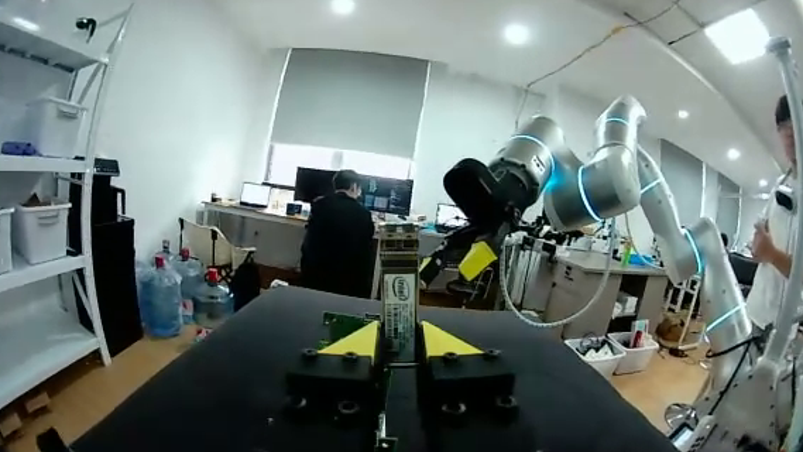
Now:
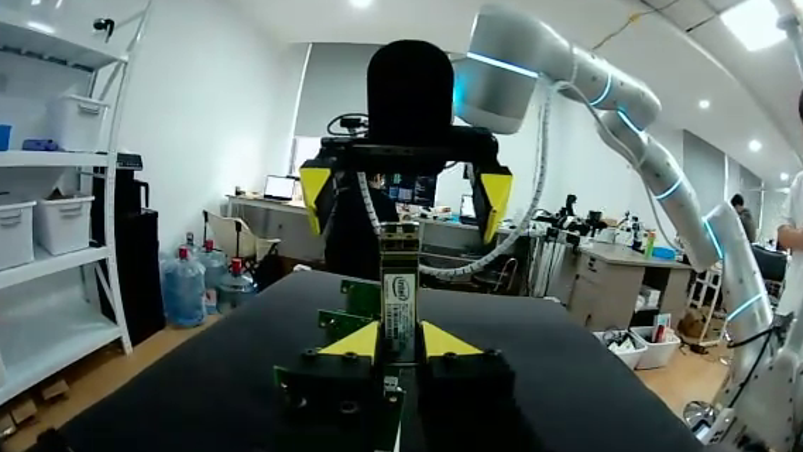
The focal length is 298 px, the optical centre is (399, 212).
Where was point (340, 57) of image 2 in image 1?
[319, 63]
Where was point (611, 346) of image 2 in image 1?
[589, 353]
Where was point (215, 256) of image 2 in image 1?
[191, 264]
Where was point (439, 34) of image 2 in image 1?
[419, 42]
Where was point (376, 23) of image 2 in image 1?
[356, 30]
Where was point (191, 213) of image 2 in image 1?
[166, 221]
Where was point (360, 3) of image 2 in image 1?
[342, 10]
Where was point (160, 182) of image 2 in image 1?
[136, 189]
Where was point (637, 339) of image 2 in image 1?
[615, 345]
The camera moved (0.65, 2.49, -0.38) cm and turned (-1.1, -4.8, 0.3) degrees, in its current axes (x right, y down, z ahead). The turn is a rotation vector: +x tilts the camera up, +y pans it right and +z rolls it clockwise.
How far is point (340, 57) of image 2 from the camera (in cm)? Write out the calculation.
Match in image 1: (319, 63)
Lens distortion: too large to triangulate
Depth ≈ 307.2 cm
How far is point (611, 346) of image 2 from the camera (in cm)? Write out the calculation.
Match in image 1: (589, 353)
Lens distortion: too large to triangulate
Depth ≈ 137.9 cm
